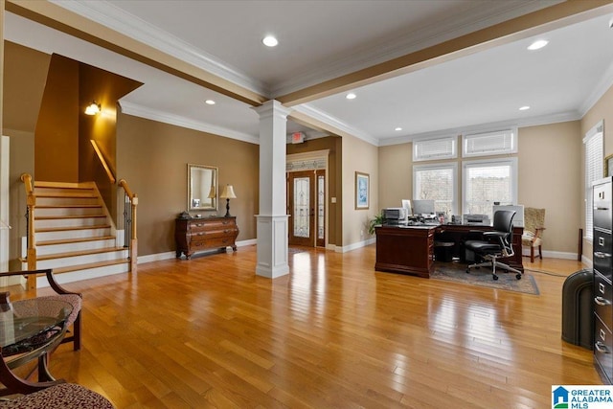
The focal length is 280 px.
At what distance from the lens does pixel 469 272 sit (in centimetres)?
454

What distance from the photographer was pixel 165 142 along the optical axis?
563 centimetres

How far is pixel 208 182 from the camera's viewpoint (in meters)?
6.39

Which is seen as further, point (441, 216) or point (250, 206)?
point (250, 206)

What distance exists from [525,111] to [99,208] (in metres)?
8.72

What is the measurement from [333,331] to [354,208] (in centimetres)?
472

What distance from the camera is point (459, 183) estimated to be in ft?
22.2

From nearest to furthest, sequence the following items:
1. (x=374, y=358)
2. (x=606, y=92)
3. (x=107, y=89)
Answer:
(x=374, y=358)
(x=606, y=92)
(x=107, y=89)

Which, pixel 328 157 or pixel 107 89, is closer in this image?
pixel 107 89

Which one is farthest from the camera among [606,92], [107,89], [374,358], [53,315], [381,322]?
[107,89]

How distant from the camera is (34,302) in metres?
1.81

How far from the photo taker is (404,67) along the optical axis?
3117 mm

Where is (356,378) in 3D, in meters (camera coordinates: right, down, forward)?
(0.34, 1.17, 1.86)

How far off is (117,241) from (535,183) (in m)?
8.49

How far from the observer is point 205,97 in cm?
463

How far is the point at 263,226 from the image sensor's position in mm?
4414

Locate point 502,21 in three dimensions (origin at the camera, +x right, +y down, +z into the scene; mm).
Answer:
(1792, -1673, 2535)

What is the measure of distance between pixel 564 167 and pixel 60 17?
26.5 ft

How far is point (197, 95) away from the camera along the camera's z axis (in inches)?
179

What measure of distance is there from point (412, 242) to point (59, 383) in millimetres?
4234

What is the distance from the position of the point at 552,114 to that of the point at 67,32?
786cm

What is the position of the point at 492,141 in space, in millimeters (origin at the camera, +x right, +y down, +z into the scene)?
(4293, -1457, 6387)

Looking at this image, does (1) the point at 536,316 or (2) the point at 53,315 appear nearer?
(2) the point at 53,315
